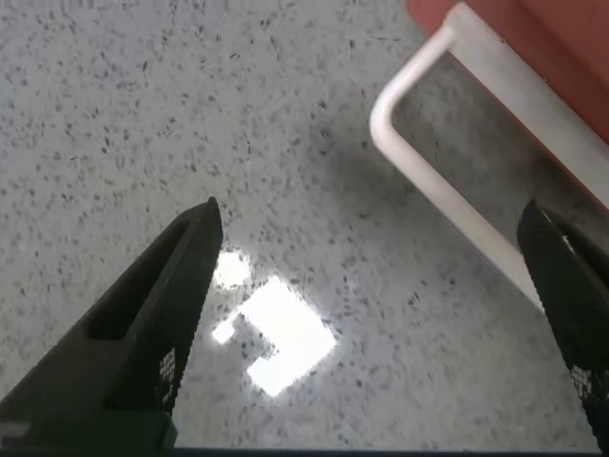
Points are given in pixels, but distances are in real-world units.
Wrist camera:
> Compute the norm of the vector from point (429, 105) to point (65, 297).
21.7 cm
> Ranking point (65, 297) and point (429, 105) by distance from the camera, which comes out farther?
point (65, 297)
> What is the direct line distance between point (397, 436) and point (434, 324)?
6.4 cm
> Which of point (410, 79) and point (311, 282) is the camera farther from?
point (311, 282)
